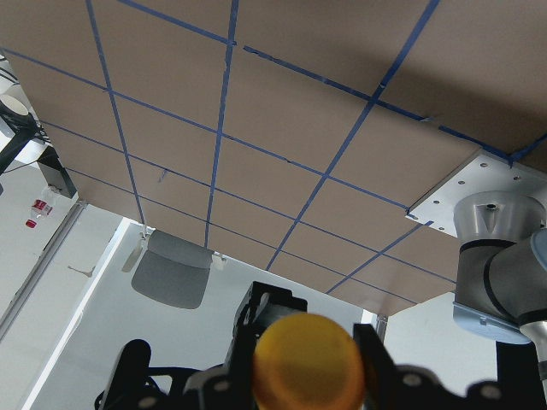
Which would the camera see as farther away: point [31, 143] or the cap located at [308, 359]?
point [31, 143]
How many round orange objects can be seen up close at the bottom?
Just one
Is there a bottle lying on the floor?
Yes, a clear bottle is on the floor at the left.
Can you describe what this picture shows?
A tilted view of a brown surface marked with a grid of blue lines, with part of a grey robot arm on a metal plate at the right, a round orange object at the bottom, and a pale floor beyond.
